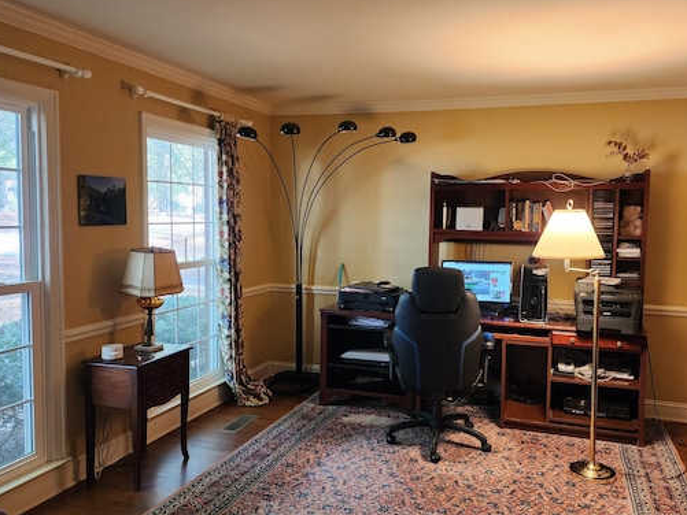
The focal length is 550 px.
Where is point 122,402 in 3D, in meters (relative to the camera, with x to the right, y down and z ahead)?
(-1.12, 0.74, 2.86)

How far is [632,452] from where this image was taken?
3186mm

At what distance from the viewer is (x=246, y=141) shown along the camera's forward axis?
4.44 metres

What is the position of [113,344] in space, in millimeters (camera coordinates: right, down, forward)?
(-1268, 482, 3108)

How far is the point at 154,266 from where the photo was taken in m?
3.01

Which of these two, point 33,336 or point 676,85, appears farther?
point 676,85

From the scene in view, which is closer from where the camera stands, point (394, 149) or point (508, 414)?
point (508, 414)

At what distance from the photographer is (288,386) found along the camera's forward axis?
4.45 meters

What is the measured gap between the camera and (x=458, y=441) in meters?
3.37

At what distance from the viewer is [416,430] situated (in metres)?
3.57

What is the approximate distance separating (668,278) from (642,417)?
1048 millimetres

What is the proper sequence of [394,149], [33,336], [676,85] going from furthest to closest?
[394,149] > [676,85] > [33,336]

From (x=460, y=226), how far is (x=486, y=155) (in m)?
0.62

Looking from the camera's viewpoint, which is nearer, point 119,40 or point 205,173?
point 119,40

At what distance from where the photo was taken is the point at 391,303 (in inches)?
154

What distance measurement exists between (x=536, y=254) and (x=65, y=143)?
249 centimetres

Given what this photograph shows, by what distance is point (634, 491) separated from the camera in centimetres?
272

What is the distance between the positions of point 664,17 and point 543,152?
164cm

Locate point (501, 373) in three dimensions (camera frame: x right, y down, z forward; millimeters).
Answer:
(1113, 817, 3789)

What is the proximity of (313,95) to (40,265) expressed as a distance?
2300mm

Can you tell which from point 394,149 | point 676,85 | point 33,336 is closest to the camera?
point 33,336

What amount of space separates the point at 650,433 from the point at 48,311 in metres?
3.67

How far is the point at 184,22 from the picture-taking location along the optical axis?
2692mm
